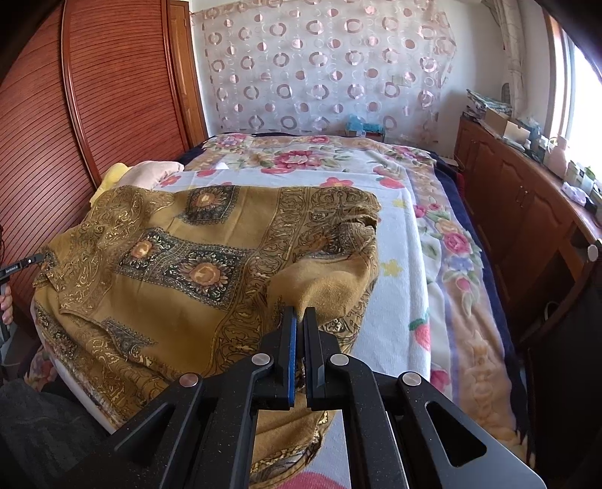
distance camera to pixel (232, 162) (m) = 1.154
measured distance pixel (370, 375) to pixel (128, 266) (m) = 0.281
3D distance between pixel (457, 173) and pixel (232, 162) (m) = 1.225
